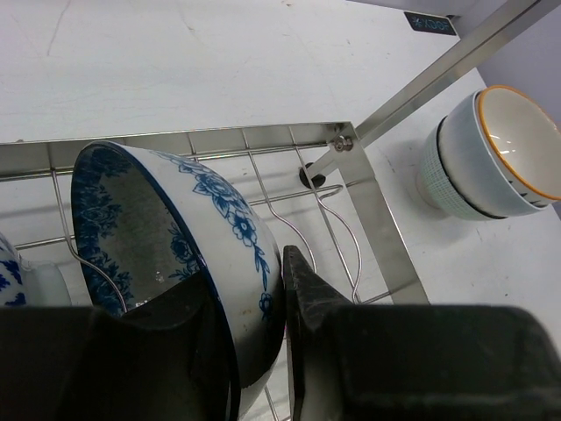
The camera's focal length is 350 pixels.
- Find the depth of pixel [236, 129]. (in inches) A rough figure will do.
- Roughly 8 in
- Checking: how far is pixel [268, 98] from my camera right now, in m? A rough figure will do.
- Roughly 0.32 m
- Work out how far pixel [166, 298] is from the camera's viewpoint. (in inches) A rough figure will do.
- Roughly 3 in
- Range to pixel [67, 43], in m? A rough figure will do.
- Roughly 0.25 m
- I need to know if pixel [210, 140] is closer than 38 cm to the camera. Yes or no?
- Yes
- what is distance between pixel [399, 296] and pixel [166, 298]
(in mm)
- Roughly 191 mm
